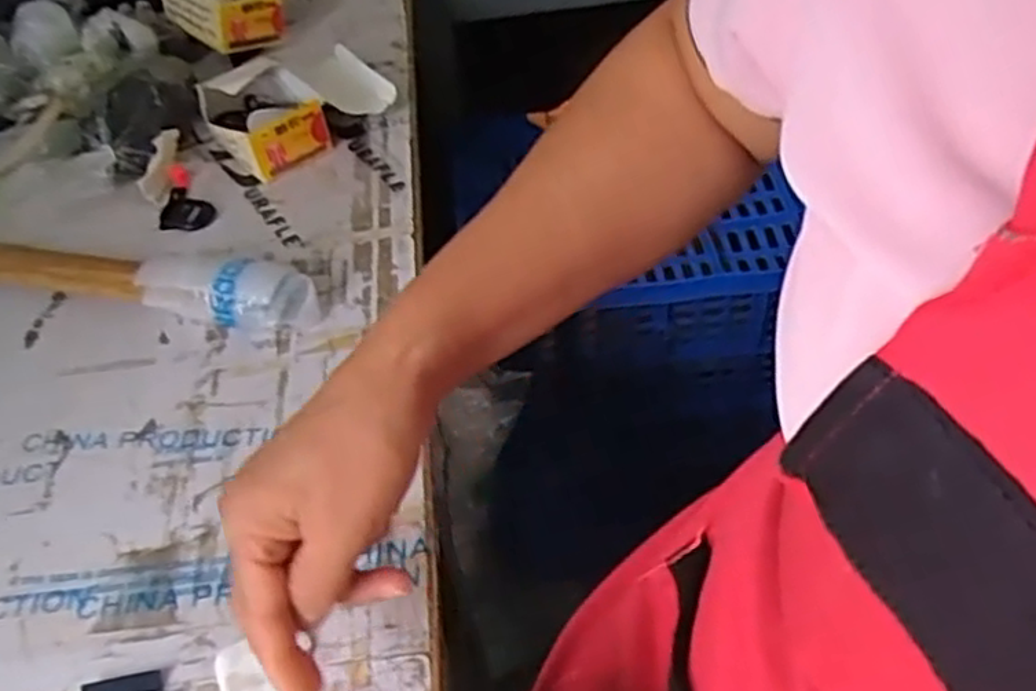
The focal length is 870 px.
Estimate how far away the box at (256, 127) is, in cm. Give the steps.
Opposite edges: (237, 66), (293, 168)
True span ≈ 9.3 cm
Apparent span = √((293 − 237)² + (168 − 66)²) = 116 px
Depth = focal length × true span / apparent span = 870 × 9.3 / 116 = 69.8 cm
